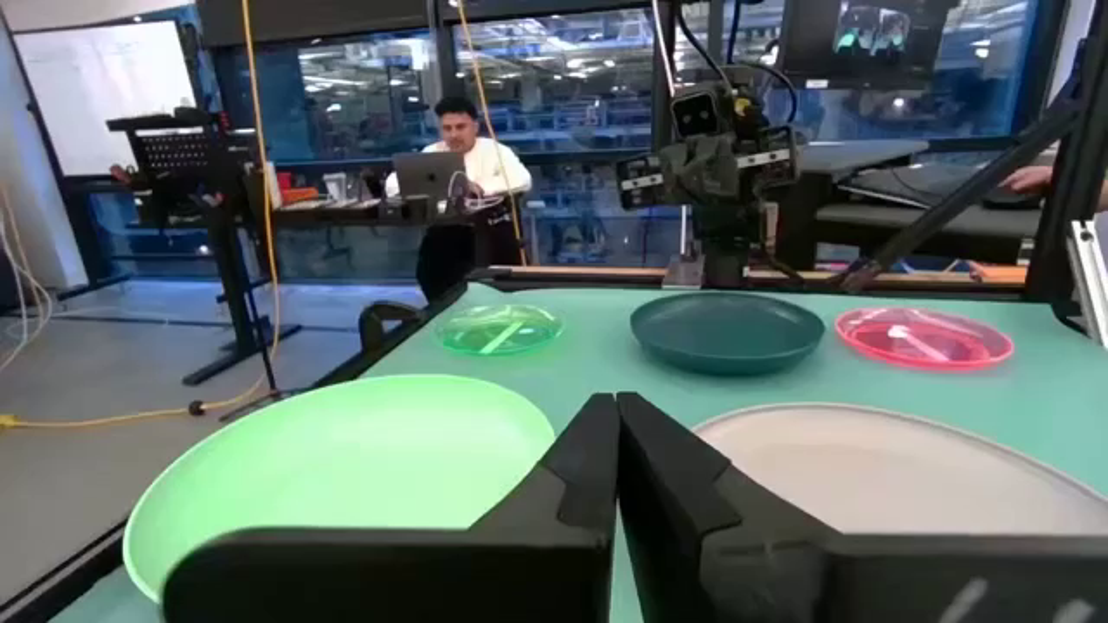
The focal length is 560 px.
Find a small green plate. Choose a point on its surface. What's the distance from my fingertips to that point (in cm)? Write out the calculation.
Where the fingertips would meet: at (610, 415), depth ~ 11.0 cm
Small green plate: at (494, 329), depth ~ 66.2 cm
Forward = object depth - fingertip depth = 66.2 - 11.0 = 55.2 cm
Right of the fingertips ~ -8.6 cm
Down from the fingertips ~ -0.5 cm
Total distance = sqrt(forward**2 + right**2 + down**2) = sqrt(55.2**2 + (-8.6)**2 + (-0.5)**2) = 55.9 cm
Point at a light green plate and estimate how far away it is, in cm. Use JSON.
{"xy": [390, 450], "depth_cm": 43.3}
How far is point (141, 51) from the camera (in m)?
3.157
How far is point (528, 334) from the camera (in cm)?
64.0
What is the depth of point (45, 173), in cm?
358.9
